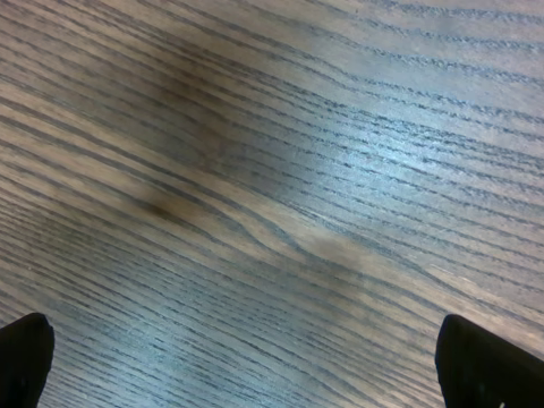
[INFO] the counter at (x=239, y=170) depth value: 13 centimeters.
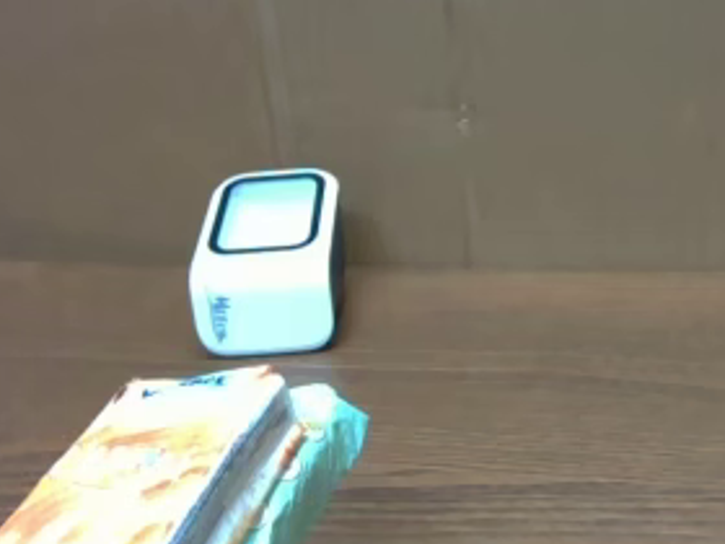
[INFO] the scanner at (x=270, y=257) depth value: 55 centimeters.
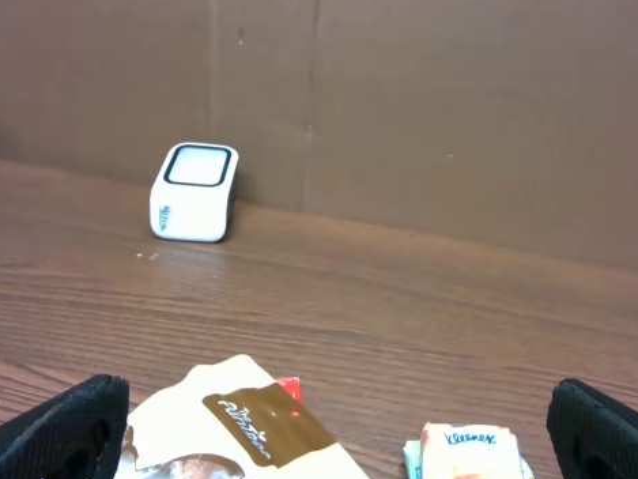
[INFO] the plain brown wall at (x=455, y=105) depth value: 54 centimeters.
